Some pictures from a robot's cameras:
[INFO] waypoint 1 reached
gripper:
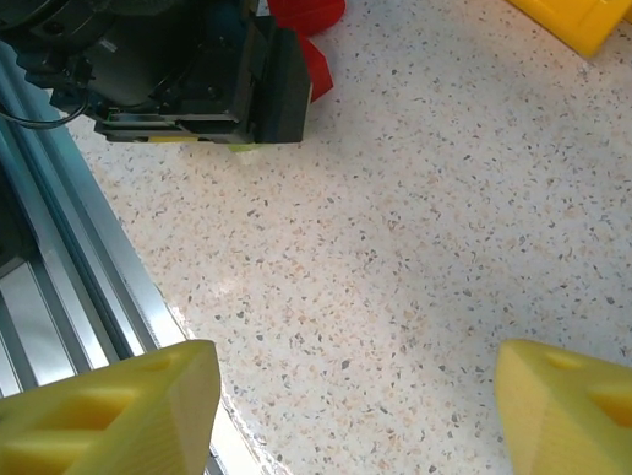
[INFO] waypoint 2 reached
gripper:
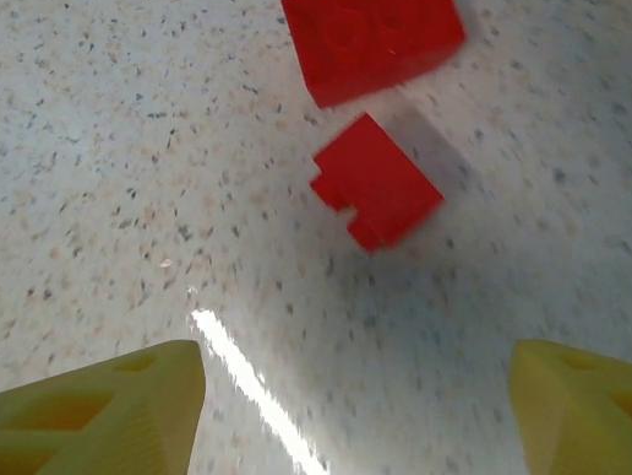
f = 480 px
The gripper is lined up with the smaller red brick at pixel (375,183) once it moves 0.5 cm right and 1.7 cm up.
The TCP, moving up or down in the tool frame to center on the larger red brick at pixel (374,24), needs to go 5.2 cm up.
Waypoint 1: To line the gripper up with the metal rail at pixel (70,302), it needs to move 16.3 cm left.
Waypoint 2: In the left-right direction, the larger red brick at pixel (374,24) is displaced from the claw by 0.6 cm right.
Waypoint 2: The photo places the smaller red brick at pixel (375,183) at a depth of 12.5 cm.
